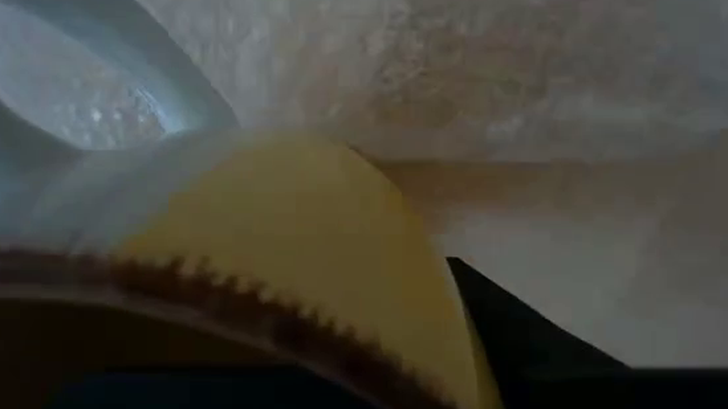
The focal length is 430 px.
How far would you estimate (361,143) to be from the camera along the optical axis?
13.0 cm

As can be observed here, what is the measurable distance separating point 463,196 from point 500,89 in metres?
0.033

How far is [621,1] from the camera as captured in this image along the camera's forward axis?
0.096 m

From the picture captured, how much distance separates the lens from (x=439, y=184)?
0.128 metres

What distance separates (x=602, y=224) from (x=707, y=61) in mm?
47

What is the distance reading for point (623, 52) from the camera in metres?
0.100

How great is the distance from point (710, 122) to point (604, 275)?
0.049 m

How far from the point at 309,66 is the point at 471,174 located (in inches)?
2.22

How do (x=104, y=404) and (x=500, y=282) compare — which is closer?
(x=104, y=404)

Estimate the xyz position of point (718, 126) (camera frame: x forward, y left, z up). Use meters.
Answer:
(0.100, -0.087, 0.019)

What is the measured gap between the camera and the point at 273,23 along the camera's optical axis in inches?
4.81

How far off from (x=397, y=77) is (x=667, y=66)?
6.7cm

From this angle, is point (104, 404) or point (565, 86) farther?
point (565, 86)

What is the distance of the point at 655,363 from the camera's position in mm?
127

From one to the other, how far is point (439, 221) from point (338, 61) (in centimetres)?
5.6

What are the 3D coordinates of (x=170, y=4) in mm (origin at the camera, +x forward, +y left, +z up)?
(131, 58, 60)

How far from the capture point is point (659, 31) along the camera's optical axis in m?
0.096

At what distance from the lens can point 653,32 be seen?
0.096 m

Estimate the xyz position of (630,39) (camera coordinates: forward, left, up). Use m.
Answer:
(0.098, -0.064, 0.039)

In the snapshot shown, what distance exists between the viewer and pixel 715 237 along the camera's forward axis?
10.9 centimetres
